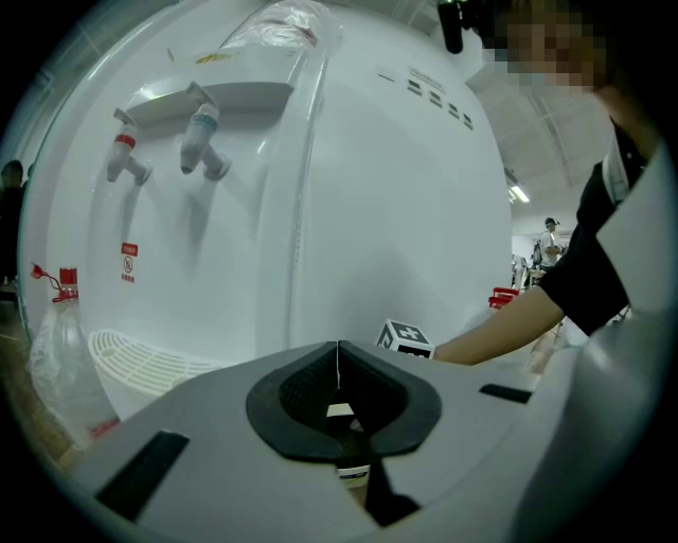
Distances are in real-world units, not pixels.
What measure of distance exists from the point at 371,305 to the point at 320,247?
0.701 ft

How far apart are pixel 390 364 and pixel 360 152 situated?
0.52m

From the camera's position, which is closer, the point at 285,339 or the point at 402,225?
the point at 285,339

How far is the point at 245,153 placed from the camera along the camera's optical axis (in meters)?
0.13

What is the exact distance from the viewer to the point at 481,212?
1.822ft

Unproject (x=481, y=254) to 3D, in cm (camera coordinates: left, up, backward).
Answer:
(-63.7, 6.8, -56.0)

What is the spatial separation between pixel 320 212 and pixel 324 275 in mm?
160

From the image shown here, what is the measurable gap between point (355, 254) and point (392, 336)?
0.818 feet

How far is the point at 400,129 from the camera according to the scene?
44.1cm

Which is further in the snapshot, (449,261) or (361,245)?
(449,261)

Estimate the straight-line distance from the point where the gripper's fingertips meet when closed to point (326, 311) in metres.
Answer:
0.31

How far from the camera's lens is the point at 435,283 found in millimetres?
493

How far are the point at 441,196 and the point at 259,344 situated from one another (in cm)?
66.0

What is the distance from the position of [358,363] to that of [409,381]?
3.2 cm

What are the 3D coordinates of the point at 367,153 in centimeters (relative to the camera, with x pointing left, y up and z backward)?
(-9.3, 34.9, -41.5)

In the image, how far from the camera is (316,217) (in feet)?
1.28

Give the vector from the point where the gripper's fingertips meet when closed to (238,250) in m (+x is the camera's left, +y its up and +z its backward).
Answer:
(0.097, 0.070, -0.023)

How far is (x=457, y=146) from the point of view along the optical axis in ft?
1.69

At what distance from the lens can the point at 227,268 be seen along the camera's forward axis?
132 millimetres

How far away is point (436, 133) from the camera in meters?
0.48

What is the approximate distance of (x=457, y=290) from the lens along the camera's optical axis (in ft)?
1.72

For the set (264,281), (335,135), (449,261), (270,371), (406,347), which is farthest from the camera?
(449,261)

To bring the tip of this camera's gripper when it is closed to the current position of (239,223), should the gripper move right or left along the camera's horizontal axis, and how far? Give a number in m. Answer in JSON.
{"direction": "left", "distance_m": 0.096}

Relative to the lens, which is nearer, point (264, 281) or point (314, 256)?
point (264, 281)

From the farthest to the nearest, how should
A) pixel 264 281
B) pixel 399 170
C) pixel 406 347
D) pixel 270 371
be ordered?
1. pixel 399 170
2. pixel 406 347
3. pixel 264 281
4. pixel 270 371

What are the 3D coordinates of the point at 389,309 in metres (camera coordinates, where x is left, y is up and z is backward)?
(-0.157, -0.118, -0.453)

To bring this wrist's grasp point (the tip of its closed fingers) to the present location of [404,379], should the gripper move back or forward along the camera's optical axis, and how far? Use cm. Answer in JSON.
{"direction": "back", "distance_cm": 4.8}
